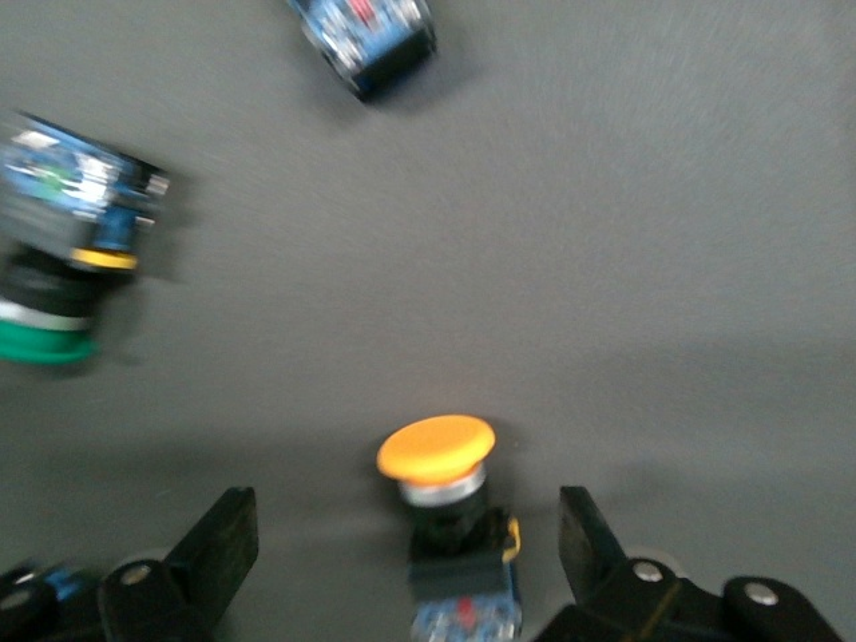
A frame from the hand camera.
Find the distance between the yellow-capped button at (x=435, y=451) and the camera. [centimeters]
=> 17.8 centimeters
